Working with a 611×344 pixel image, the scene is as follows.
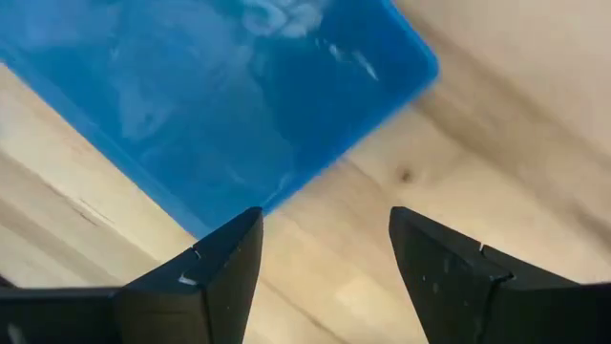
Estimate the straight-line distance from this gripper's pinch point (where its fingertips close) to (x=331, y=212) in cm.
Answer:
4.3

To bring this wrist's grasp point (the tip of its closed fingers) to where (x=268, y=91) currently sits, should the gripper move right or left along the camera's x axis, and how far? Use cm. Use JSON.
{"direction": "left", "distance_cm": 2.6}

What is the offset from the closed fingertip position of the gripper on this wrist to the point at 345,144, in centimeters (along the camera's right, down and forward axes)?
(0.7, -3.1, 2.8)

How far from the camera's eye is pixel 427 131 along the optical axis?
0.400 feet

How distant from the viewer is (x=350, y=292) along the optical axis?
0.174 metres

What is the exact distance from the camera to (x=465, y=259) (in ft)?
0.223

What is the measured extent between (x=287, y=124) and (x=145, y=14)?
7.8 cm

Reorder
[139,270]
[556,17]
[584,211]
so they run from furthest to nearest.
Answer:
[139,270] → [584,211] → [556,17]

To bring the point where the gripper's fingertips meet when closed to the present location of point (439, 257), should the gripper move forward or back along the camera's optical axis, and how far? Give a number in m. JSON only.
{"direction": "back", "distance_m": 0.033}

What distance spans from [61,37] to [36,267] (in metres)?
0.207

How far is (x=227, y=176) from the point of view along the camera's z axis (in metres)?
0.157

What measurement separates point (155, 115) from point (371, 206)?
11.6cm

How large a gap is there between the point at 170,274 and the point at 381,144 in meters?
0.098

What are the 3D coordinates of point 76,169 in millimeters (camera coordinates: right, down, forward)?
(-138, -2, 186)

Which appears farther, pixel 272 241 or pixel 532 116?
pixel 272 241

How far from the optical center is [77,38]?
14.5cm

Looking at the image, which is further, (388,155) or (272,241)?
(272,241)

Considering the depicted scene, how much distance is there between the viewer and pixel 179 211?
179 mm

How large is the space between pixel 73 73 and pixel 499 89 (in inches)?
7.55

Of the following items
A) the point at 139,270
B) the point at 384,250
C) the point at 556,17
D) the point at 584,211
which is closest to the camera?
the point at 556,17

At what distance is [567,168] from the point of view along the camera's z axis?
114 mm

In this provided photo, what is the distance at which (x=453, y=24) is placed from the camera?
10.3cm

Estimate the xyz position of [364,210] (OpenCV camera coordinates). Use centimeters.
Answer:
(2.8, 1.8, 14.6)

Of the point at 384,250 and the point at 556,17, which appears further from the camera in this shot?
the point at 384,250

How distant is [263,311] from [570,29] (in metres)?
0.203

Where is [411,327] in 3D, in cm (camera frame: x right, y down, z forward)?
(6.1, 8.7, 17.5)

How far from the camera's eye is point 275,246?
6.78 inches
